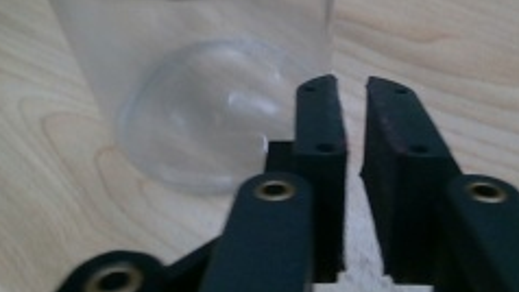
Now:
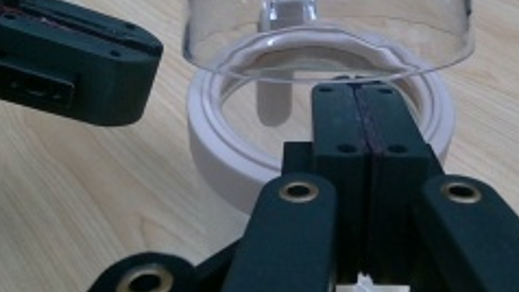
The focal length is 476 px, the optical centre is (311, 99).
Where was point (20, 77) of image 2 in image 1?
moved
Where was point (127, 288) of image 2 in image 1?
on the gripper
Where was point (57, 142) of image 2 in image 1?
out of view
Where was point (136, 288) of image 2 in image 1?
on the gripper
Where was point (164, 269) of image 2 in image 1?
on the gripper
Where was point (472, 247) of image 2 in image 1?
on the gripper
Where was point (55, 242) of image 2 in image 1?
out of view
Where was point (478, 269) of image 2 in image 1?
on the gripper
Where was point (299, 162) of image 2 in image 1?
on the gripper
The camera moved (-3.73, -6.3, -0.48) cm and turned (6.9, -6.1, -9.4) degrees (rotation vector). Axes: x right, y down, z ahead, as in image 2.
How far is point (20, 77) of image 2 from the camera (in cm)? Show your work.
Match in image 1: it moved, so can't triangulate
Depth by eye: about 11.8 cm
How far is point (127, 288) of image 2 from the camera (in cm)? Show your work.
Match in image 1: it moves with the camera, so can't triangulate
Depth by eye: about 5.5 cm
